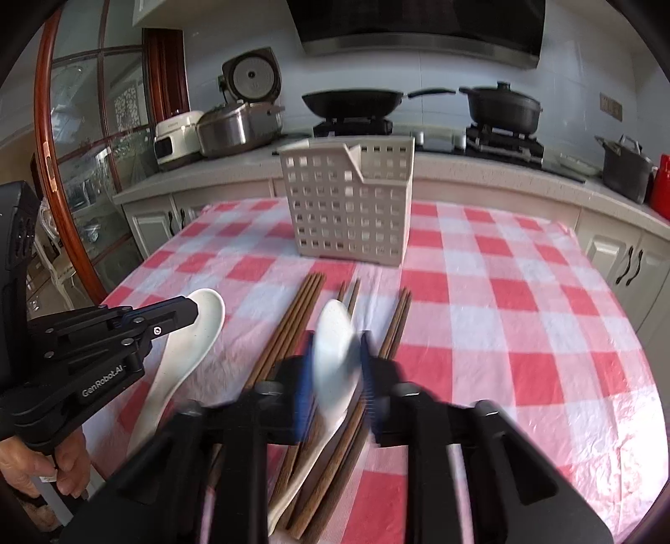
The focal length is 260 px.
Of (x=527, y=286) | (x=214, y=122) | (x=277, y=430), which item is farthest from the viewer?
(x=214, y=122)

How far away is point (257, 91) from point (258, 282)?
984mm

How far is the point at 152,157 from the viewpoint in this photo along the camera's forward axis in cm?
112.0

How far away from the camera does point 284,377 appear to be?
86 mm

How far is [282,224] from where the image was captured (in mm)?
452

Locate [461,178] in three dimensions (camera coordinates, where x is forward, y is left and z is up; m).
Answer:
(0.427, -0.238, 0.186)

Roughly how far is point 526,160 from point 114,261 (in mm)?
1667

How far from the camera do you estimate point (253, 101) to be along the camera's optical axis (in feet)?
2.904

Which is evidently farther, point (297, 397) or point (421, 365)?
point (421, 365)

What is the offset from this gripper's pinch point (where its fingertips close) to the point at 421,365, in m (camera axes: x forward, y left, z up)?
(0.068, -0.069, -0.037)

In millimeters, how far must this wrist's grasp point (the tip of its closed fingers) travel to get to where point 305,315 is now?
128

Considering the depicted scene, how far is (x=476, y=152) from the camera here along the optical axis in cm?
52.0

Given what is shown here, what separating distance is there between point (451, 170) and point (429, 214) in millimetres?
99

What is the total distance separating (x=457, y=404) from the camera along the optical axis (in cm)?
16.3

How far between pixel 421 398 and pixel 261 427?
49 mm

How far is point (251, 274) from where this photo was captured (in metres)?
0.329

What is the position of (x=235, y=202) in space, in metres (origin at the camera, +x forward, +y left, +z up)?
(0.600, 0.256, 0.187)

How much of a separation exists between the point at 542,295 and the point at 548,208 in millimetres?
308

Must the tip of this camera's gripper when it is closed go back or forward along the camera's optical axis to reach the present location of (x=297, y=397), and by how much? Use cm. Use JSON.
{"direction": "back", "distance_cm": 5.5}

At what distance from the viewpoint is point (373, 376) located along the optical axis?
0.282 feet

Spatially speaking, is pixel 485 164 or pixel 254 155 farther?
pixel 254 155

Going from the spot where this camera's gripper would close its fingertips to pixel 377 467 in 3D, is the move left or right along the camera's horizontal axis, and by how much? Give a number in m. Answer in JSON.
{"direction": "right", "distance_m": 0.026}

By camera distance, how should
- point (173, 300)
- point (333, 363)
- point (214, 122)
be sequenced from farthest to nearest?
point (214, 122)
point (173, 300)
point (333, 363)

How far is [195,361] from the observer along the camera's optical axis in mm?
150

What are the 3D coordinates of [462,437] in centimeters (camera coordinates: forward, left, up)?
(6.1, -3.8, -4.9)

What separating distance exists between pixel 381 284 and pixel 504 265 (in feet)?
0.587

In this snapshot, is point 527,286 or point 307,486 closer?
point 307,486
